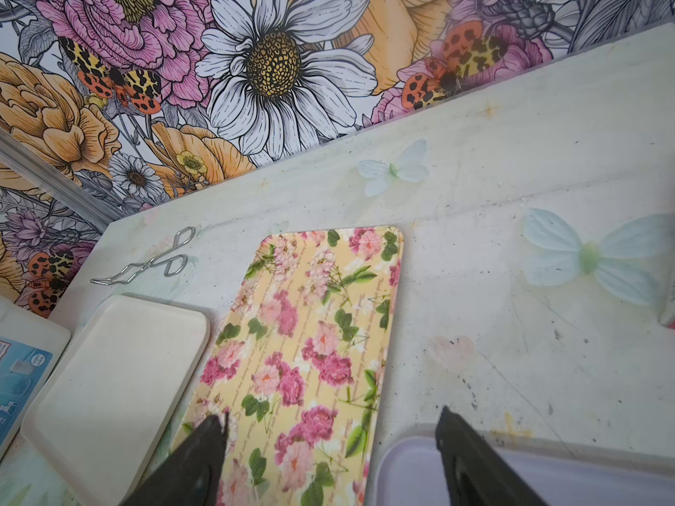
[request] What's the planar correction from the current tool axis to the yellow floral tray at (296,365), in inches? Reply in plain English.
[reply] Move the gripper 1.6 inches to the left and 5.4 inches down.
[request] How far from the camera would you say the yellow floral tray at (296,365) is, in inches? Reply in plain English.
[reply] Close to 11.9 inches.
